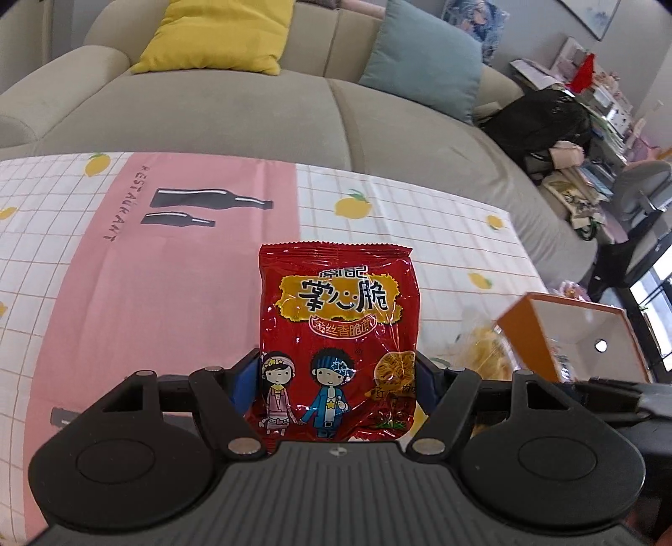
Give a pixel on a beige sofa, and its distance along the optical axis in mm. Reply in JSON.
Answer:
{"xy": [251, 113], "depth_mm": 570}

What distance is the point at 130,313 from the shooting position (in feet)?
0.87

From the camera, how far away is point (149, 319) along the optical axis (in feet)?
0.88

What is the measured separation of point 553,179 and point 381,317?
113.0 centimetres

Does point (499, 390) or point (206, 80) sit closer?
point (499, 390)

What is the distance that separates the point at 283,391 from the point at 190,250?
0.27 metres

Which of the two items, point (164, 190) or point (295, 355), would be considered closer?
point (295, 355)

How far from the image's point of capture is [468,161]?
0.73 m

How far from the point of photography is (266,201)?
421mm

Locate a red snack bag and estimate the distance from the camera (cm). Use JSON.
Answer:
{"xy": [336, 303], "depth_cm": 14.0}

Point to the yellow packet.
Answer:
[487, 348]

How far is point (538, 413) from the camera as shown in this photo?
64 mm

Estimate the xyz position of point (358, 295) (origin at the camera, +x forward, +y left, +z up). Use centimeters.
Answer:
(14.2, -0.9, -0.7)

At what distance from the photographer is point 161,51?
0.60 meters

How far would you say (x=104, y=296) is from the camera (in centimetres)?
26.3

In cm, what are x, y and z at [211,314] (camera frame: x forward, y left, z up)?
(29.4, 12.5, -3.4)

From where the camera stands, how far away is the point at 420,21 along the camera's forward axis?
2.619 feet

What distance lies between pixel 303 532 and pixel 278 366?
89 millimetres

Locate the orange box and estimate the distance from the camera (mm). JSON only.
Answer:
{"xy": [524, 331], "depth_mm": 278}

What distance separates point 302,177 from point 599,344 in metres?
0.59

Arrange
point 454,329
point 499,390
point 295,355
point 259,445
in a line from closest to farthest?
point 259,445, point 499,390, point 295,355, point 454,329
